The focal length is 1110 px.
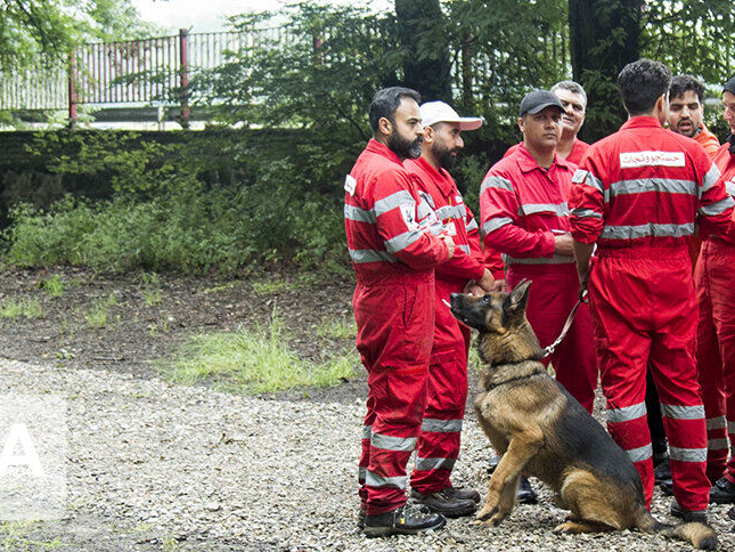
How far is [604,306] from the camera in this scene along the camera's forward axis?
17.4 feet

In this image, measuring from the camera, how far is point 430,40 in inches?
531

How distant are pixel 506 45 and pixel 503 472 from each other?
9.21 m

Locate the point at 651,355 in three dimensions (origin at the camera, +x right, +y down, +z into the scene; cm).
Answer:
(138, 39, 532)

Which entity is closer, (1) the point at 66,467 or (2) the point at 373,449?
(2) the point at 373,449

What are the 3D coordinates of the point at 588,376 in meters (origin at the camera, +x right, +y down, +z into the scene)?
(1.20, 0.55, 5.97)

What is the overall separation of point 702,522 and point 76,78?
18375 mm

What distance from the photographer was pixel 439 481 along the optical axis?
5.94 meters

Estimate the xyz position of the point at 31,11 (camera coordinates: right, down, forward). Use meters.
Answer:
(-6.09, -4.83, 20.87)

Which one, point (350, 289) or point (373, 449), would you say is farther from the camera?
point (350, 289)

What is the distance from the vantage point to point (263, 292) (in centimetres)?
1433

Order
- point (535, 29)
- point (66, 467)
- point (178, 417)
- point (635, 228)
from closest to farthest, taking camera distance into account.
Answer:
point (635, 228), point (66, 467), point (178, 417), point (535, 29)

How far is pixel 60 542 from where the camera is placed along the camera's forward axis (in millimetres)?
5522

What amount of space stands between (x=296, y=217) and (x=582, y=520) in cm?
1090

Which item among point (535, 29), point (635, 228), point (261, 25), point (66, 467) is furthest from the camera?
point (261, 25)

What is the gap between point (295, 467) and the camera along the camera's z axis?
7001mm

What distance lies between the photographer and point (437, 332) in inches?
228

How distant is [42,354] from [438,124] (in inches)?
266

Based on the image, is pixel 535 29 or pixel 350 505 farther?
pixel 535 29

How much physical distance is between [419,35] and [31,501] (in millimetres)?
8808

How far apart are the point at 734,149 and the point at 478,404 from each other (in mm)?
1858

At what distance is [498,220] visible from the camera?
5766 millimetres

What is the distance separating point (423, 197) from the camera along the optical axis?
555 centimetres
